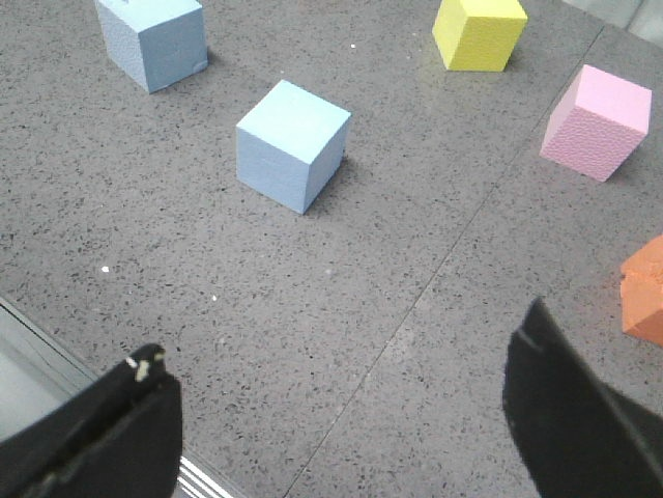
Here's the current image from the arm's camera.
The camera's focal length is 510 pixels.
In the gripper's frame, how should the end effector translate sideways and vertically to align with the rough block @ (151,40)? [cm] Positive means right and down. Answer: -14.3, -7.3
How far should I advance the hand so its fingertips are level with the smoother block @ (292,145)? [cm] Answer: 24.5
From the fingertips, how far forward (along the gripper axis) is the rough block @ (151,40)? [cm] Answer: 32.9
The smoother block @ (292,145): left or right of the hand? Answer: left
